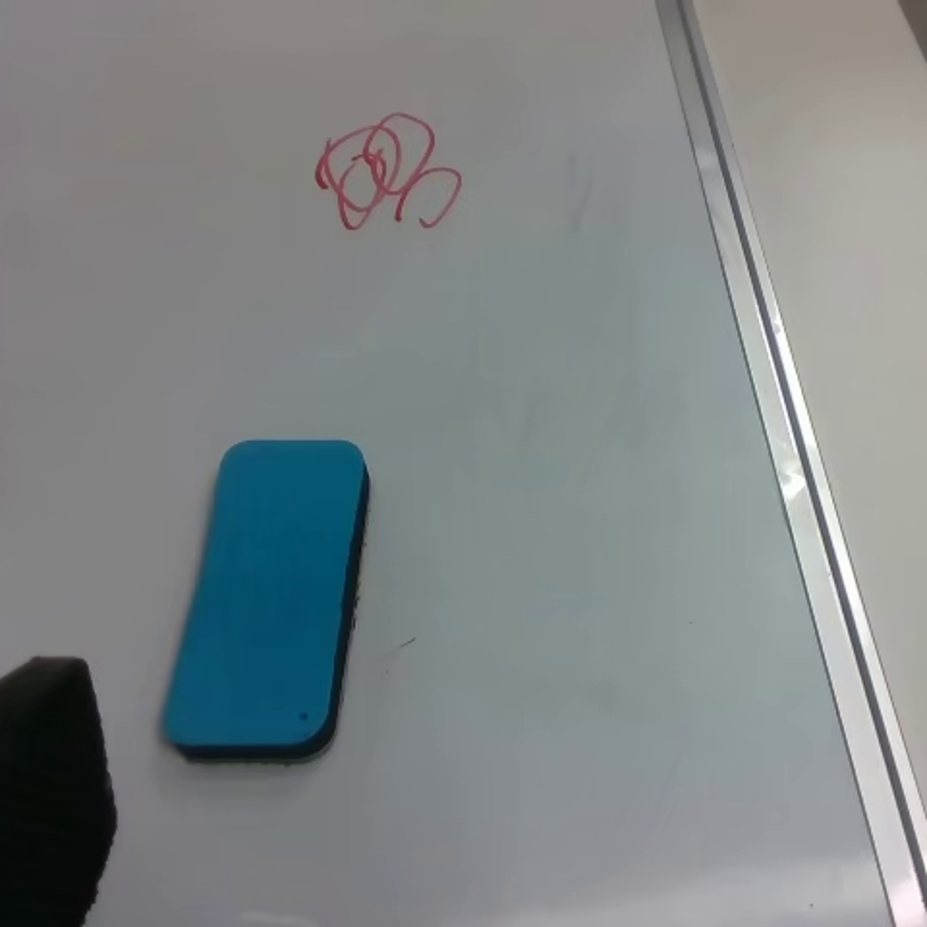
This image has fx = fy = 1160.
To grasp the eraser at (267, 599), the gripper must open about 57 mm.
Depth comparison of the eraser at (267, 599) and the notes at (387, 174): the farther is the notes.
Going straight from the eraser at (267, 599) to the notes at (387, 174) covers 253 mm.
